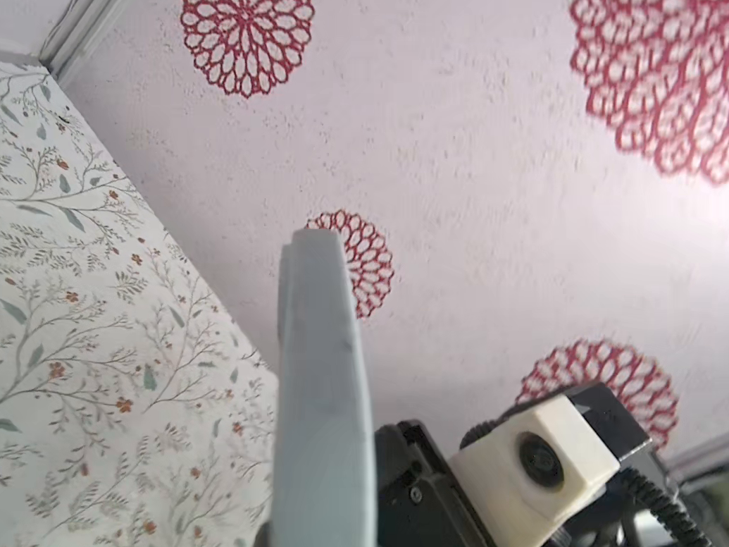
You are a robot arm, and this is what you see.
When the spot at x=675, y=46 and the spot at x=611, y=442 are compared by camera distance, the farther is the spot at x=675, y=46.
The spot at x=110, y=452 has a depth from the camera of 43.0 centimeters.
The 3D distance between the spot at x=675, y=46 and the spot at x=79, y=10 comes to 81.2 centimeters.
The depth of the spot at x=415, y=211 is 70.9 centimeters.
From the camera's viewpoint, the farther of the spot at x=506, y=264 and the spot at x=93, y=541 is the spot at x=506, y=264.
